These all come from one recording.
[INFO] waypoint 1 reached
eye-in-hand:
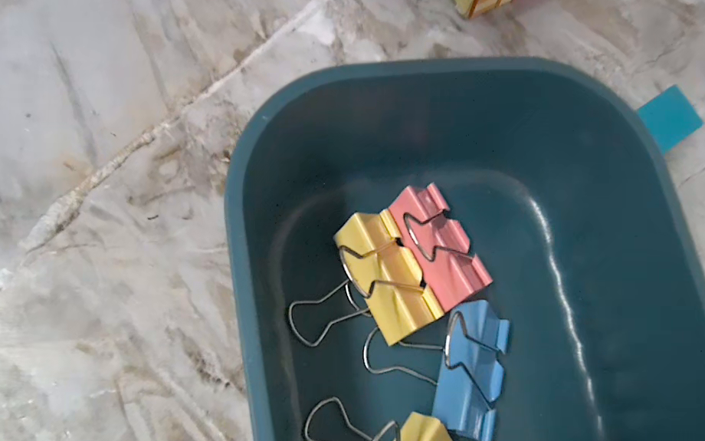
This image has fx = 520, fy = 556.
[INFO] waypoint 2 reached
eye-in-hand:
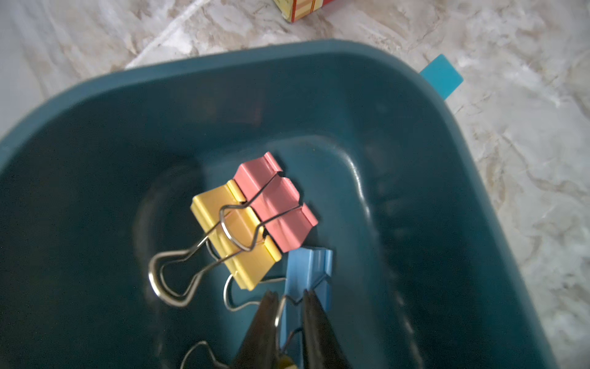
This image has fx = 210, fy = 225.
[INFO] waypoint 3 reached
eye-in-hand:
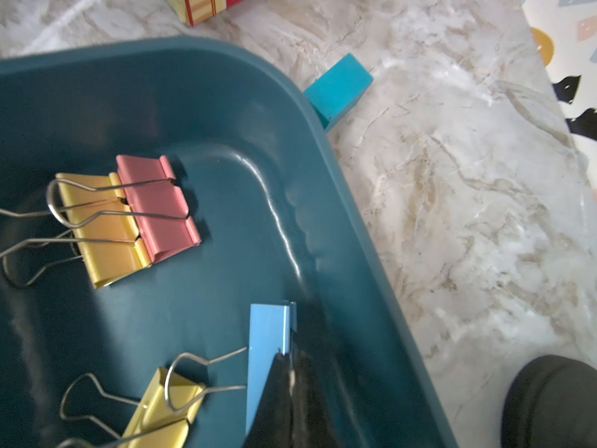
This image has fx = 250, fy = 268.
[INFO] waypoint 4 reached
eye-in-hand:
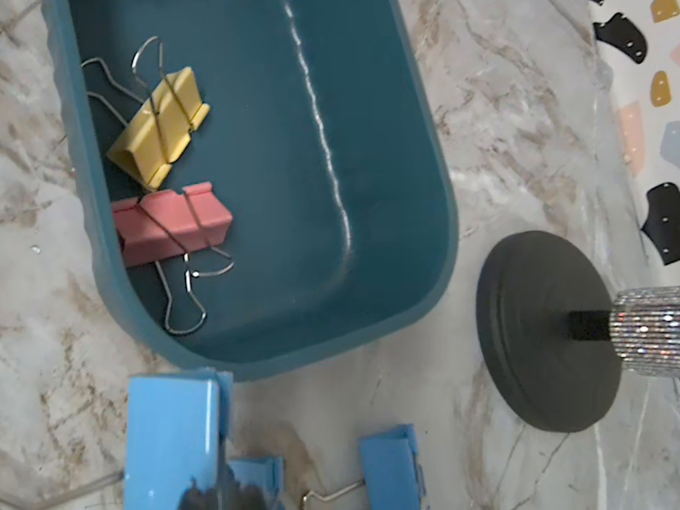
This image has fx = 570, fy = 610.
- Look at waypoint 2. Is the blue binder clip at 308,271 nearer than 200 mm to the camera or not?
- Yes
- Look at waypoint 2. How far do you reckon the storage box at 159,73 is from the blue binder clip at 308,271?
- 102 mm
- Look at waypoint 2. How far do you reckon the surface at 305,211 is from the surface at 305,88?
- 62 mm
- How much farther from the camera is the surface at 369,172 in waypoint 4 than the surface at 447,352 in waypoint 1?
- 92 mm
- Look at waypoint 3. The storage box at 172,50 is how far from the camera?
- 97 mm
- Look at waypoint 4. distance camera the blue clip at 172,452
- 110 mm
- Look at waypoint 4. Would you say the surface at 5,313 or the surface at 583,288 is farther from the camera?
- The surface at 583,288
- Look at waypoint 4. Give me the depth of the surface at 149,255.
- 241 mm
